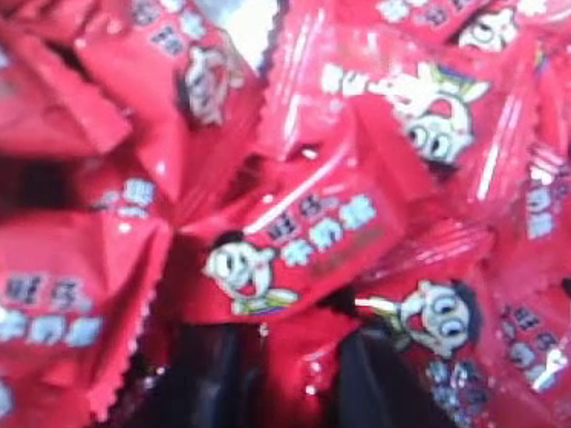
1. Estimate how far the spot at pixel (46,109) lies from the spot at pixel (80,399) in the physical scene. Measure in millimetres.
39 mm
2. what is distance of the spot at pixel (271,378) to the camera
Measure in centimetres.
10.3 cm
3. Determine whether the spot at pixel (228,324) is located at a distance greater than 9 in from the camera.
no
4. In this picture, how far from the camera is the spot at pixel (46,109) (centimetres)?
9.5 cm
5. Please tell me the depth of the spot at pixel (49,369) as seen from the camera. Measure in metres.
0.100 m
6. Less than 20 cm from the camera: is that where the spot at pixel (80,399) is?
yes
